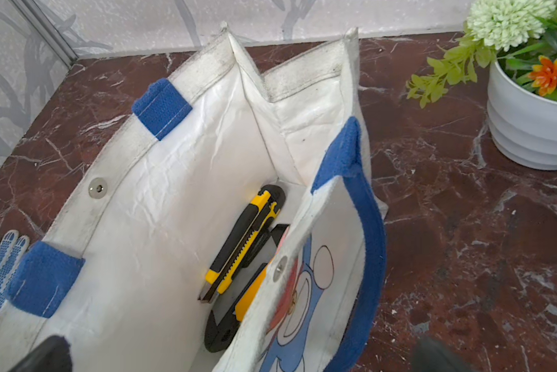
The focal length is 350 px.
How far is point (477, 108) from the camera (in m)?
0.440
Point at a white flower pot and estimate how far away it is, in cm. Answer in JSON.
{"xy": [549, 135], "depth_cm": 32.0}
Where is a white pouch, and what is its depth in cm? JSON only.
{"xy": [223, 130], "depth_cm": 32.9}
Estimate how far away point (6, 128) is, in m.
0.803
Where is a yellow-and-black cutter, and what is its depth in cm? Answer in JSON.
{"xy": [237, 252], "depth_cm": 40.1}
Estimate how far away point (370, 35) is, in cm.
57.6
